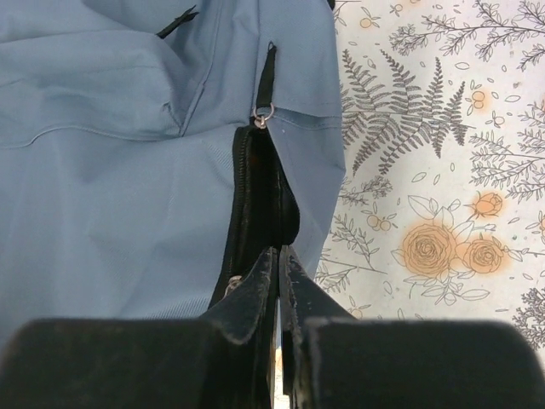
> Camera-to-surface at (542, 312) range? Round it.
About 11 inches.
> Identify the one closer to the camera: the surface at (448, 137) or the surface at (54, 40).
The surface at (54, 40).
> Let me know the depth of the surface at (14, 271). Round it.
About 9 inches.
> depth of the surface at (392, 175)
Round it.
About 11 inches.
